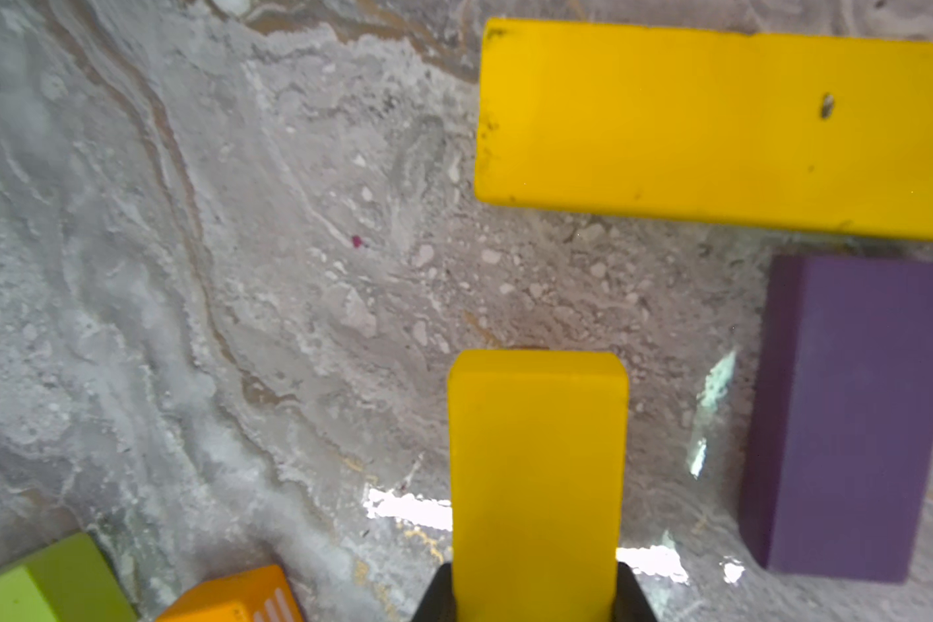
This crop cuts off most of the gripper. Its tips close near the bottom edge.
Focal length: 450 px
* **the long yellow block at (744, 131) side relative to gripper (left/right):** Right.
* **the purple block at (855, 414) offset from fingertips along pointing direction:** 0.7 centimetres.
* **the purple block at (855, 414) left-right relation to gripper:** Right.
* **planar TCP move to the short yellow block at (535, 471):** Right by 0.1 centimetres, then up by 3.5 centimetres.
* **depth to the long yellow block at (744, 131):** 7.8 centimetres.
